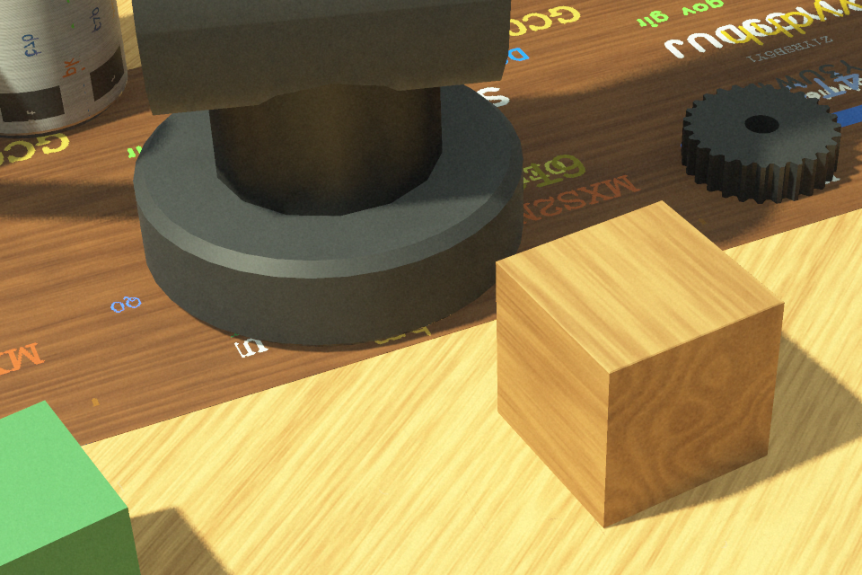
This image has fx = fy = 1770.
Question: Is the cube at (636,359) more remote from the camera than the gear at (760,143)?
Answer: no

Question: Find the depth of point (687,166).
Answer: roughly 64.9 cm

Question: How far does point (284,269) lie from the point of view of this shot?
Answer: roughly 55.8 cm

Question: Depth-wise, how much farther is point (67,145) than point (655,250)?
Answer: roughly 16.4 cm

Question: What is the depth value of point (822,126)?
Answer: roughly 64.5 cm

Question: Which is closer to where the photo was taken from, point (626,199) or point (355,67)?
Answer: point (355,67)

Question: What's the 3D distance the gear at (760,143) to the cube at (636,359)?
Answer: roughly 18.6 cm

